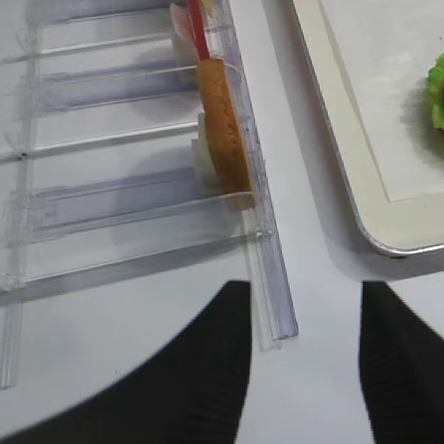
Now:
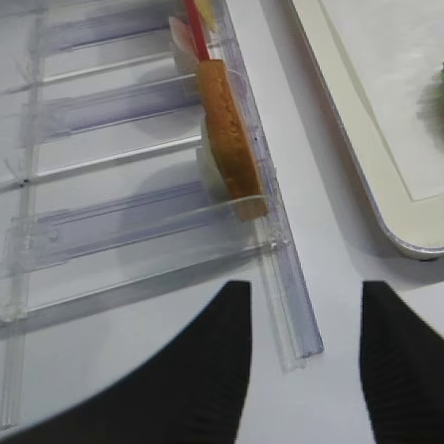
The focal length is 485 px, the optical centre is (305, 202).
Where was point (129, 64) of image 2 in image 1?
[127, 42]
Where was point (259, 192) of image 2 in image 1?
[249, 187]
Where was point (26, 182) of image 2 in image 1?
[24, 155]
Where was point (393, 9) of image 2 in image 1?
[387, 9]
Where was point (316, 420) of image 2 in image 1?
[287, 395]
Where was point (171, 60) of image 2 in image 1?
[168, 42]
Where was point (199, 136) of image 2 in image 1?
[194, 124]
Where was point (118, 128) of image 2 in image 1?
[115, 108]
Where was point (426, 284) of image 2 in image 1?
[394, 280]
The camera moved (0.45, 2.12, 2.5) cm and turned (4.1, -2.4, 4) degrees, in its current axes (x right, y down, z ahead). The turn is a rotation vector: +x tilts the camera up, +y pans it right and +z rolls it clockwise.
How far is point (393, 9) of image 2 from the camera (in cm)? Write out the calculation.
Same point in image 1: (387, 9)
Lens distortion: small
Corrected for the turn = (387, 9) rotated by (-4.1, 2.4, -4) degrees = (393, 41)
Parallax in y = 41 − 9 = 32 px
Pixels from centre = 41 − 202 = -161 px
Depth = (focal length × move down − pixels from centre × move ahead) / parallax = (485 × 2.12 − (-161) × 2.5) / 32 = (1028.2 − (-402.5)) / 32 = 1430.7 / 32 = 44.7 cm
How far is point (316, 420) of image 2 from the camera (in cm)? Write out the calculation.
Same point in image 1: (287, 395)
Lens distortion: small
Corrected for the turn = (287, 395) rotated by (-4.1, 2.4, -4) degrees = (322, 437)
Parallax in y = 437 − 420 = 17 px
Pixels from centre = 437 − 202 = 235 px
Depth = (focal length × move down − pixels from centre × move ahead) / parallax = (485 × 2.12 − 235 × 2.5) / 17 = (1028.2 − 587.5) / 17 = 440.7 / 17 = 25.9 cm
